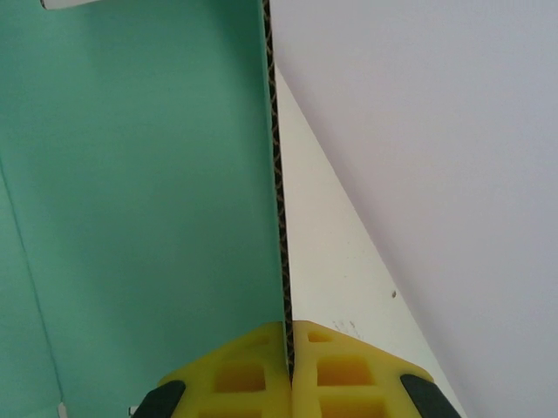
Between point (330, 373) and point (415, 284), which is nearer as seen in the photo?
point (330, 373)

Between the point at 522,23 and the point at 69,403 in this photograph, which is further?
the point at 522,23

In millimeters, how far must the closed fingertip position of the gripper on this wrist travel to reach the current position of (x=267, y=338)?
14

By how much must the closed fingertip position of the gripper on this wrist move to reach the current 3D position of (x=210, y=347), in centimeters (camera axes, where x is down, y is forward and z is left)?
(1.3, 2.6, 2.6)

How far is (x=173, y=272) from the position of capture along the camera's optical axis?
0.12m

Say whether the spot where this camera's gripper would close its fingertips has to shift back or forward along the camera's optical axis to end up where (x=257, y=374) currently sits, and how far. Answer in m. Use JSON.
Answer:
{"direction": "back", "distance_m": 0.023}

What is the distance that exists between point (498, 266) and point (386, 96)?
0.23 metres

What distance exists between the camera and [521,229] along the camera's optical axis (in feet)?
1.14

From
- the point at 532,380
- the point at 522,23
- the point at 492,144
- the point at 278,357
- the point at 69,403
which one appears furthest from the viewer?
the point at 532,380

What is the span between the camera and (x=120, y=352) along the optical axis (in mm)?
114

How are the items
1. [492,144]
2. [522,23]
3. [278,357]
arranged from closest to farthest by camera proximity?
[278,357] < [522,23] < [492,144]

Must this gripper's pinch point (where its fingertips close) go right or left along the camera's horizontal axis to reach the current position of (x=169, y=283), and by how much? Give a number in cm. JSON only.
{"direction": "left", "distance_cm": 4.0}

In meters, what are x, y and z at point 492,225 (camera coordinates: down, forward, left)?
(0.018, 0.362, -0.227)

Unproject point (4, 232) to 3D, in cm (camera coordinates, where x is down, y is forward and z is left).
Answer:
(0.8, 11.2, 9.2)

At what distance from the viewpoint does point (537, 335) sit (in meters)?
0.37

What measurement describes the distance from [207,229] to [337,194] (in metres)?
0.35

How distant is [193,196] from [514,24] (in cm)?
34.5

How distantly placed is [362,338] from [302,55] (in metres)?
0.35

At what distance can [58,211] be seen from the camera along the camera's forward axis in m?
0.12

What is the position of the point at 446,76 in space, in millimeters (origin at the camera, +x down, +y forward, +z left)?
(-136, 347, -171)

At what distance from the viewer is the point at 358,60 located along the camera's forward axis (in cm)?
39.3

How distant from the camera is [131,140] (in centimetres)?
12.1

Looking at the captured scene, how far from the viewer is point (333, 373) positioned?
0.237 feet

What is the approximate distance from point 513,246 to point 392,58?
23.9 centimetres

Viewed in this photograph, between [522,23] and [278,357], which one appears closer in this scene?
[278,357]

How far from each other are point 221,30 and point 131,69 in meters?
0.04

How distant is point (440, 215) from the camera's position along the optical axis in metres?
0.39
